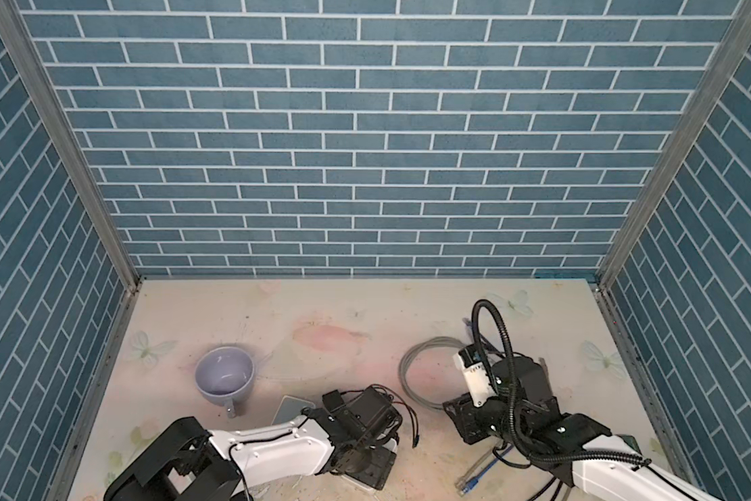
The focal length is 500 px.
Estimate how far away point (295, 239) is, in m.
1.192
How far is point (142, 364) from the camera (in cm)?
108.2
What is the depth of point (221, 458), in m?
0.487
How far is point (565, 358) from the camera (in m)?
1.095
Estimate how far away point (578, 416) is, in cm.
63.6
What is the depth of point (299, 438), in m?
0.603
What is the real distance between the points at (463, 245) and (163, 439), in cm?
89.5
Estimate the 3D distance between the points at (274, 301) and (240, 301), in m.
0.083
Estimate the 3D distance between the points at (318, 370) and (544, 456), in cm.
56.3
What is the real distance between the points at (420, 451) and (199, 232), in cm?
70.7
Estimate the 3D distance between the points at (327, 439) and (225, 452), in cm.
16.5
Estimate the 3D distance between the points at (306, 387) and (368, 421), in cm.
36.8
